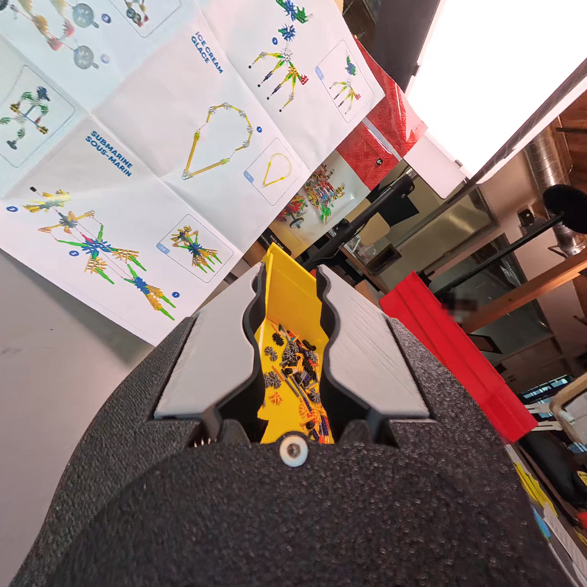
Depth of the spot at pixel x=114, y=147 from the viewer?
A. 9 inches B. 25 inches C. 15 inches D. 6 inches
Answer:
A.
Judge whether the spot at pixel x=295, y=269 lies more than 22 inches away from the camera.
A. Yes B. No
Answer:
B.
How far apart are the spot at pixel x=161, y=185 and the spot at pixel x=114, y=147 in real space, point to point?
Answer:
2 inches.
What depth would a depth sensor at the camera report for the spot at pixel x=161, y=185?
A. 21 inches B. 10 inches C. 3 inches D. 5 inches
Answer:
B.
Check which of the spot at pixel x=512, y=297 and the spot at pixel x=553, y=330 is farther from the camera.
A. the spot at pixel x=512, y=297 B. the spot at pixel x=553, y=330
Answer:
B.
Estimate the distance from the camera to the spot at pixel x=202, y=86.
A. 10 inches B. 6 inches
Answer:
A.
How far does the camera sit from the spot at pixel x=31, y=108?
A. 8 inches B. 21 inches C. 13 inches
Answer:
A.
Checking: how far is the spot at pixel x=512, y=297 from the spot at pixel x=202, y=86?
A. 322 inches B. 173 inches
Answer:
B.
